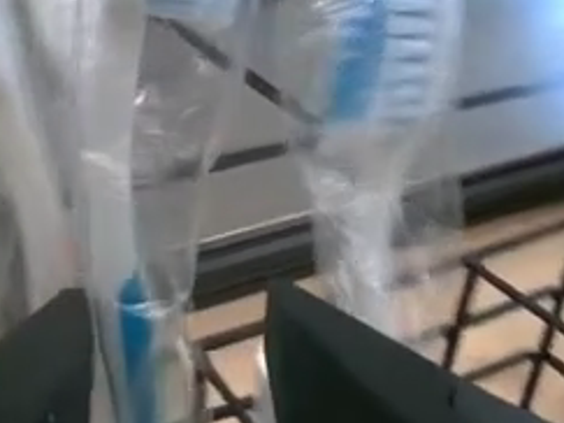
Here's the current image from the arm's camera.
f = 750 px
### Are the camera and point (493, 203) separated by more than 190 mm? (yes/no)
Yes

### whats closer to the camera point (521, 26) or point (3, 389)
Point (3, 389)

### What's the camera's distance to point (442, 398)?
About 76 mm

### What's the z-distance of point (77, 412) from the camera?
About 82 mm

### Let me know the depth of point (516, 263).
About 367 mm

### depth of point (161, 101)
About 112 mm

